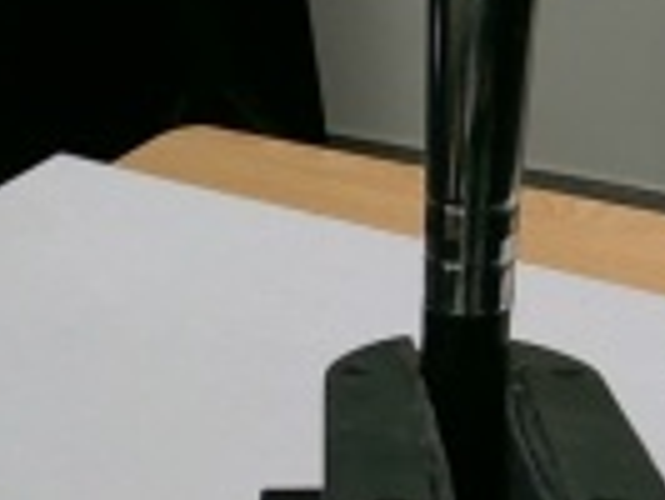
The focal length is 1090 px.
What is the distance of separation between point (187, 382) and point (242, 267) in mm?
89

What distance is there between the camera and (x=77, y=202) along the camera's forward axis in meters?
0.608

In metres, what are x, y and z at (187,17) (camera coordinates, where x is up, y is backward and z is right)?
(0.331, -1.617, -0.207)

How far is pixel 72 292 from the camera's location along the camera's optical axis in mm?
518

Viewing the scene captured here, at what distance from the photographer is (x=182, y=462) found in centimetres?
39.2

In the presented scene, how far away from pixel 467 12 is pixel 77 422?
370 mm

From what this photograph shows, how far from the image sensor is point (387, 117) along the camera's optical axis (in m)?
1.860

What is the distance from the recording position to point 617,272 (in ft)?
1.601

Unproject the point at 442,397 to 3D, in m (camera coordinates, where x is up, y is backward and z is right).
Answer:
(-0.013, -0.093, 0.010)

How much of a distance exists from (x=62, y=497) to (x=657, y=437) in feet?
0.690

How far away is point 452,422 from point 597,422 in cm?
1.3

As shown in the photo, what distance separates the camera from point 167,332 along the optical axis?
474 mm

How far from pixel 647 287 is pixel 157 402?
21.6 centimetres

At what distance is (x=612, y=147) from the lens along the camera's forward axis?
1637mm

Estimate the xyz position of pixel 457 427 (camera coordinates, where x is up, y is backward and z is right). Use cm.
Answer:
(-1.5, -9.3, 1.1)

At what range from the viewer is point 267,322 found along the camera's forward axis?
0.466m

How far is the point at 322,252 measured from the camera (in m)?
0.513
